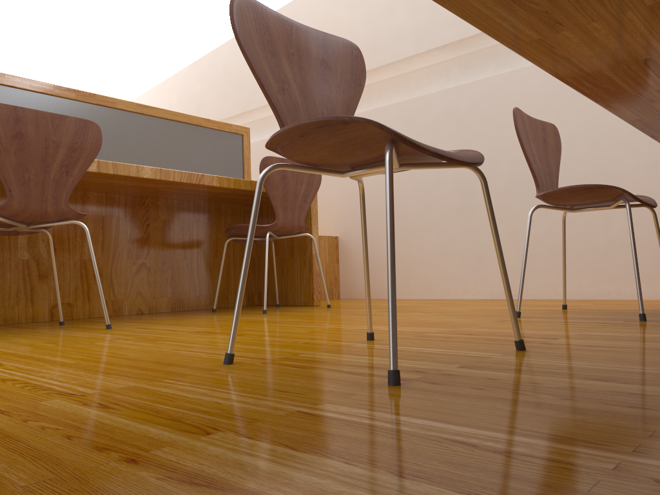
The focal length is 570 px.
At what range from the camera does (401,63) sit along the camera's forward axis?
3580 mm

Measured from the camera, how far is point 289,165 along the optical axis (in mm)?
1062

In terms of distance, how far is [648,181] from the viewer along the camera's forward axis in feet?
8.48

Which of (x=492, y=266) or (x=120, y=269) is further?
(x=492, y=266)

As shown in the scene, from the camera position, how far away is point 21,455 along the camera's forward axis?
506 millimetres

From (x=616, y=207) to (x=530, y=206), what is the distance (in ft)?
3.68

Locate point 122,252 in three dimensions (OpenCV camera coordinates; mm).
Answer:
(-958, 25, 2634)

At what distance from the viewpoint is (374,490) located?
0.40 meters

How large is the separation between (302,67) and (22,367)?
31.2 inches

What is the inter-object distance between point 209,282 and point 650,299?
6.93 ft

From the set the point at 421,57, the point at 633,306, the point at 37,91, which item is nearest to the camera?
the point at 633,306

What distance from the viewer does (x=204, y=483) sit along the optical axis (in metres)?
0.42

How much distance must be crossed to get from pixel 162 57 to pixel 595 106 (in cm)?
421

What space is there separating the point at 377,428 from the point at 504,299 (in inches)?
103

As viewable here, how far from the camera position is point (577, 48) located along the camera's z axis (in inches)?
41.9

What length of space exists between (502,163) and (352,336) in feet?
6.50

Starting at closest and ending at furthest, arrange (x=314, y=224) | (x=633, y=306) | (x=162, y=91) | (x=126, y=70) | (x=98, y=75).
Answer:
(x=633, y=306), (x=314, y=224), (x=162, y=91), (x=126, y=70), (x=98, y=75)

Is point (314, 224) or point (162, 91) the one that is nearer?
point (314, 224)

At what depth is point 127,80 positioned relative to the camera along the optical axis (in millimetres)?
6005

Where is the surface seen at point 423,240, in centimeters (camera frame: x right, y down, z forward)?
(55, -4, 338)

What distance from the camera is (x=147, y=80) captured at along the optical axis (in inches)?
225

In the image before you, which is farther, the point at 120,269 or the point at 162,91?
the point at 162,91

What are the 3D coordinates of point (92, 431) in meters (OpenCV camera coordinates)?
(-0.24, 0.19, 0.58)
